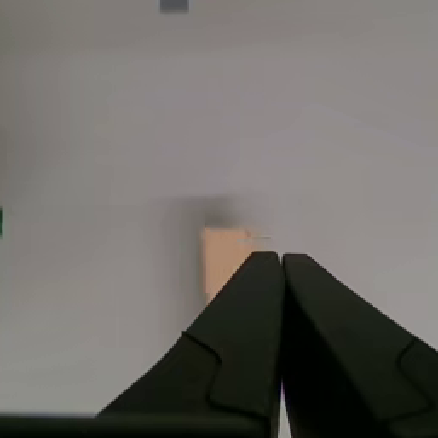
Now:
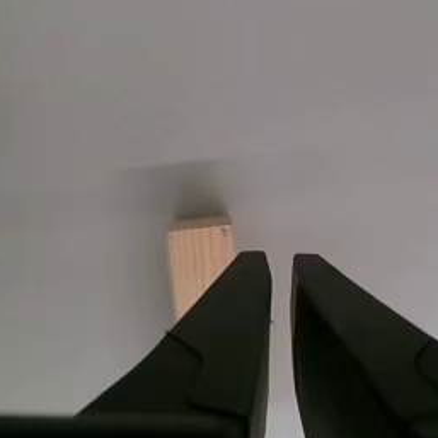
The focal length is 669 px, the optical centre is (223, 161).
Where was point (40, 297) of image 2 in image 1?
[85, 297]
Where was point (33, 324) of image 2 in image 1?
[77, 320]
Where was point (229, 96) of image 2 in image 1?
[248, 149]
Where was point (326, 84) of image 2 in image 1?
[322, 145]
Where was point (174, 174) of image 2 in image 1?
[202, 205]
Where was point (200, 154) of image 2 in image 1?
[223, 191]
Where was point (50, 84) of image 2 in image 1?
[111, 130]
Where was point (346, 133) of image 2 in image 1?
[337, 183]
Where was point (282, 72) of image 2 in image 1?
[289, 134]
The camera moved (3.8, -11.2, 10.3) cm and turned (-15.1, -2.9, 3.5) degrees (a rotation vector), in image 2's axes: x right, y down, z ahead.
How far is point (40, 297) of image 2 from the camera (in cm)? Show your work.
In image 1: (85, 297)
Lens distortion: small
Corrected for the turn = (85, 297) rotated by (15.1, 2.9, -3.5) degrees = (125, 125)
Shift in y = 125 - 297 = -172 px
Pixels from centre = 125 - 161 = -36 px
Depth = (focal length × move down - pixels from centre × move ahead) / shift = (669 × (-11.2) - (-36) × 10.3) / (-172) = (-7492.8 - (-370.8)) / (-172) = -7122 / (-172) = 41.4 cm
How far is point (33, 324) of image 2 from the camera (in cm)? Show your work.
In image 1: (77, 320)
Lens distortion: small
Corrected for the turn = (77, 320) rotated by (15.1, 2.9, -3.5) degrees = (120, 147)
Shift in y = 147 - 324 = -177 px
Pixels from centre = 147 - 161 = -14 px
Depth = (focal length × move down - pixels from centre × move ahead) / shift = (669 × (-11.2) - (-14) × 10.3) / (-177) = (-7492.8 - (-144.2)) / (-177) = -7348.6 / (-177) = 41.5 cm
